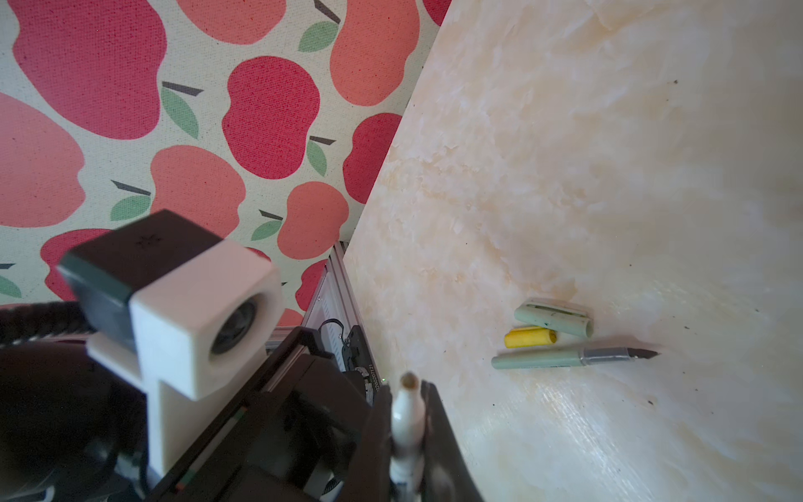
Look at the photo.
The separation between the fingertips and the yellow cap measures 17 cm.
